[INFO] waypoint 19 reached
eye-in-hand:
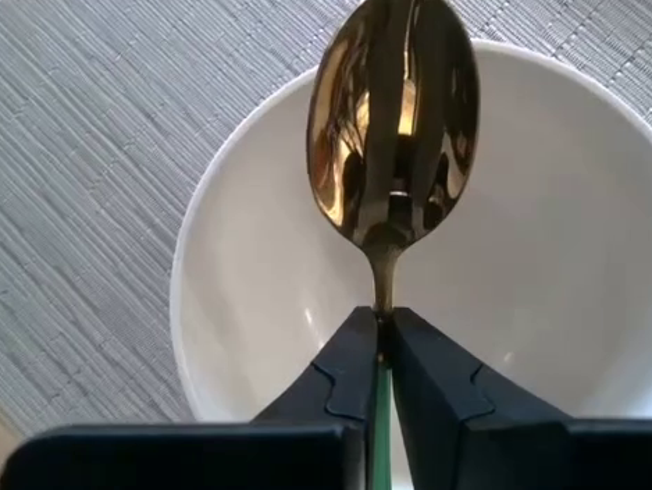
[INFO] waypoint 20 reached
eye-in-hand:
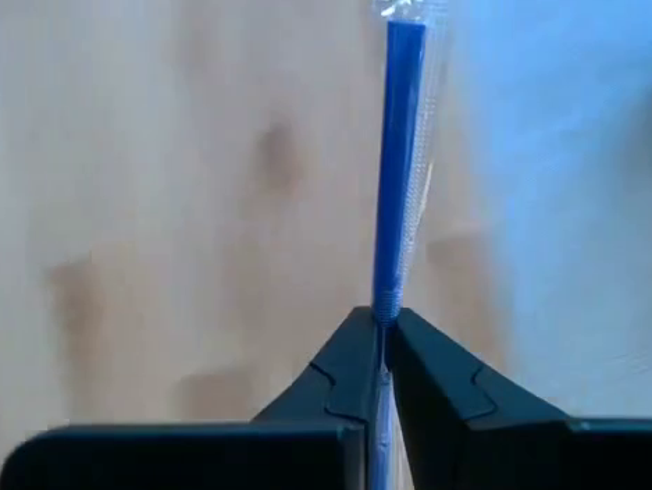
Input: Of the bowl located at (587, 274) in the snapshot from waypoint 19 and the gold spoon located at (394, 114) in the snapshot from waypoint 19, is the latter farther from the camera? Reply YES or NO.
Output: NO
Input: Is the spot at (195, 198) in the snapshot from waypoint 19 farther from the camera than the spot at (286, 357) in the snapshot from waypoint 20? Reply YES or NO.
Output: NO
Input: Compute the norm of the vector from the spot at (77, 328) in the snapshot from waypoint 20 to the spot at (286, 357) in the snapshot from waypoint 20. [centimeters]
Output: 9.4
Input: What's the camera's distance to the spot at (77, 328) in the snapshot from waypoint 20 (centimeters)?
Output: 20.5
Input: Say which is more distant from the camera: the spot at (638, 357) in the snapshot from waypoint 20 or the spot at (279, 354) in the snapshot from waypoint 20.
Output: spot at (638, 357) in the snapshot from waypoint 20
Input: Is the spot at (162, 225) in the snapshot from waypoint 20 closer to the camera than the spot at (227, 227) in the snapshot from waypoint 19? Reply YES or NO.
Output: NO
